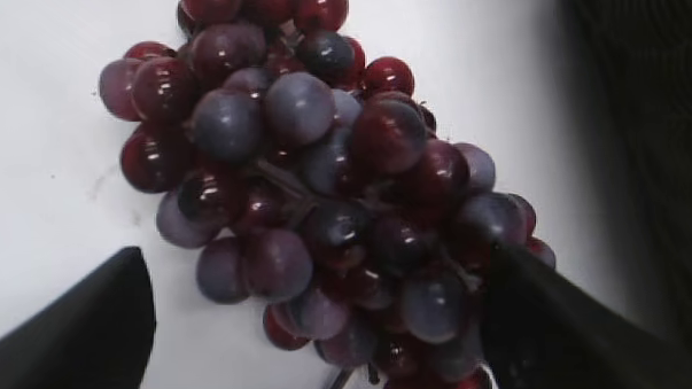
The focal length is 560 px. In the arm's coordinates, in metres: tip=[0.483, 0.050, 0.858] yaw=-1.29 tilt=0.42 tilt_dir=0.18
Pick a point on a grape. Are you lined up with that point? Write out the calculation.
Grape: at (315, 195)
Spot straight below the gripper: (316, 272)
Gap right in the image ≈ 0.000 m
Gap up in the image ≈ 0.020 m
Image right, in the arm's axes = (cos(yaw), sin(yaw)) = (cos(-1.29), sin(-1.29)) = (0.277, -0.961)
Image up, in the arm's axes = (-sin(yaw), cos(yaw)) = (0.961, 0.277)
Move = gap right × image right + gap up × image up = 0.000 × (0.277, -0.961) + 0.020 × (0.961, 0.277) = (0.019, 0.006) m
Goal = tip + move = (0.483, 0.050) + (0.019, 0.006) = (0.502, 0.056) m
Length of the move = √(0.019² + 0.006²) = 0.01992 m
Lined up (within 0.02 m)? 0.01992 < 0.02, so yes
